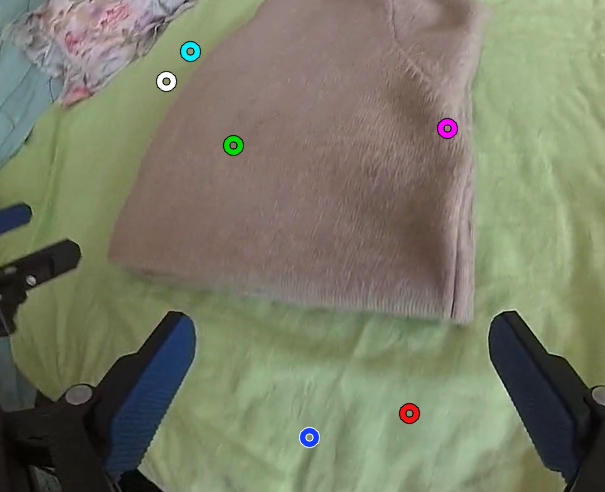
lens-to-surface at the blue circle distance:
17.4 centimetres
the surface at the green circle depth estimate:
22.7 centimetres
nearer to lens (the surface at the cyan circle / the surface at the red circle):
the surface at the red circle
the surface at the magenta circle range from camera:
17.1 centimetres
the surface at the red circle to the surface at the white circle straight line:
44.7 centimetres
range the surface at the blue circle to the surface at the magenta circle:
16.7 centimetres
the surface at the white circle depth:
43.1 centimetres
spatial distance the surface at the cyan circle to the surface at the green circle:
31.3 centimetres
